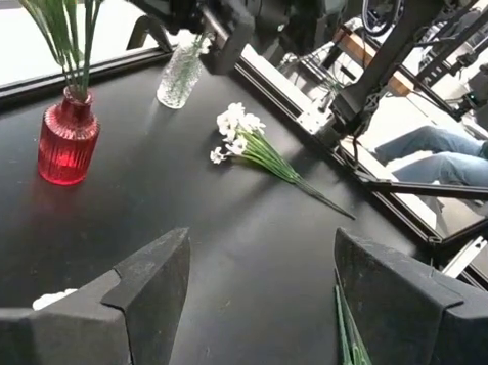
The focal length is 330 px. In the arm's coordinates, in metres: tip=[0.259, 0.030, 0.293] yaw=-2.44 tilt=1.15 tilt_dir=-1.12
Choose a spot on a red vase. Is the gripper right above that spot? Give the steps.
Red vase: pixel (68, 143)
Going straight down, the gripper lands: below the image
Gap right in the image ~ -0.106 m
Gap up in the image ~ 0.222 m
Image right, in the arm's axes = (cos(yaw), sin(yaw)) = (cos(-2.44), sin(-2.44)) = (-0.764, -0.645)
Image up, in the arm's axes = (-sin(yaw), cos(yaw)) = (0.645, -0.764)
Move = gap right * image right + gap up * image up = -0.106 * (-0.764, -0.645) + 0.222 * (0.645, -0.764) = (0.224, -0.101) m
New position = tip + move = (0.259, 0.030) + (0.224, -0.101) = (0.483, -0.071) m
Length of the move = sqrt(0.224**2 + (-0.101)**2) = 0.246 m
Lined up (within 0.02 m)? 0.246 >= 0.02, so no
